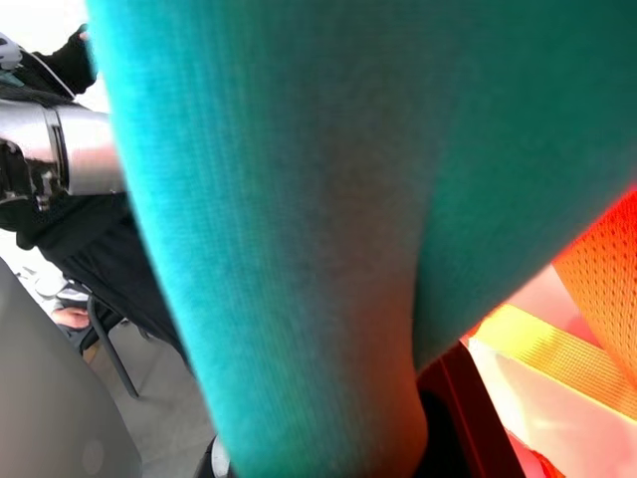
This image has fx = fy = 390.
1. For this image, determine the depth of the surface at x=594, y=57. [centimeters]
4.9cm
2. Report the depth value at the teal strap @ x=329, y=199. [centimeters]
4.9cm
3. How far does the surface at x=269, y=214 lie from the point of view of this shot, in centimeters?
4.9cm
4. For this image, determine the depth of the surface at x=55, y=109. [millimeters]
286mm
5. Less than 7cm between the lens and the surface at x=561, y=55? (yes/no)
yes
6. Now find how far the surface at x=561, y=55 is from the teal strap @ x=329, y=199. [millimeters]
34mm
